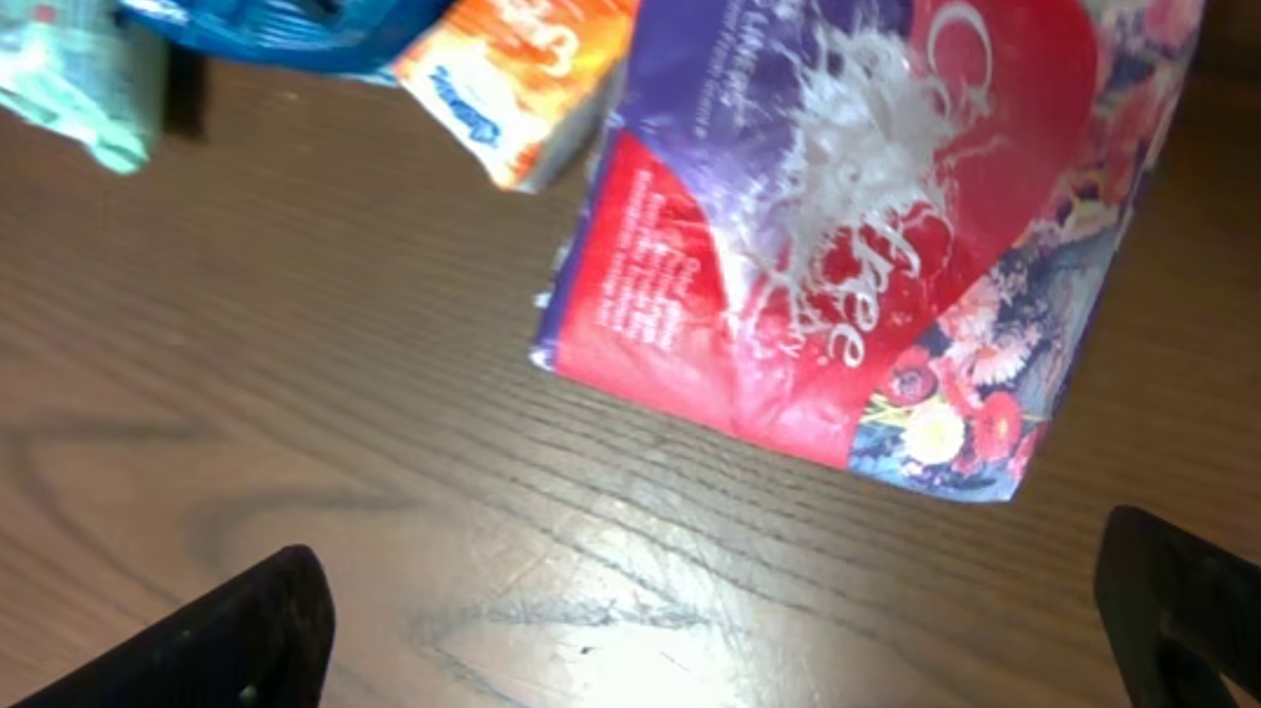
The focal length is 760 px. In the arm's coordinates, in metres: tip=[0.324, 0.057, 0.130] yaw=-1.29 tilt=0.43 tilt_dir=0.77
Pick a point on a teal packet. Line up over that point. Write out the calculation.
Teal packet: pixel (64, 66)
Going straight down, the gripper lands at: (770, 443)
Error right in the image: about -0.225 m
Error up in the image: about 0.105 m
Image right, in the arm's axes = (cos(yaw), sin(yaw)) = (cos(-1.29), sin(-1.29)) = (0.277, -0.961)
Image up, in the arm's axes = (-sin(yaw), cos(yaw)) = (0.961, 0.277)
Move = error right * image right + error up * image up = -0.225 * (0.277, -0.961) + 0.105 * (0.961, 0.277) = (0.039, 0.245) m
Target = tip + move = (0.324, 0.057) + (0.039, 0.245) = (0.363, 0.302) m
Distance to move = sqrt(0.039^2 + 0.245^2) = 0.248 m
Lined up before the move (within 0.02 m)? 0.248 >= 0.02, so no
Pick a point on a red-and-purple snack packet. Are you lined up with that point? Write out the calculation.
Red-and-purple snack packet: pixel (912, 57)
Going straight down, the gripper lands at: (770, 443)
Error right in the image: about 0.030 m
Error up in the image: about 0.085 m
Image right, in the arm's axes = (cos(yaw), sin(yaw)) = (cos(-1.29), sin(-1.29)) = (0.277, -0.961)
Image up, in the arm's axes = (-sin(yaw), cos(yaw)) = (0.961, 0.277)
Move = error right * image right + error up * image up = 0.030 * (0.277, -0.961) + 0.085 * (0.961, 0.277) = (0.090, -0.005) m
Target = tip + move = (0.324, 0.057) + (0.090, -0.005) = (0.414, 0.052) m
Distance to move = sqrt(0.090^2 + (-0.005)^2) = 0.090 m
Lined up (within 0.02 m)? 0.090 >= 0.02, so no
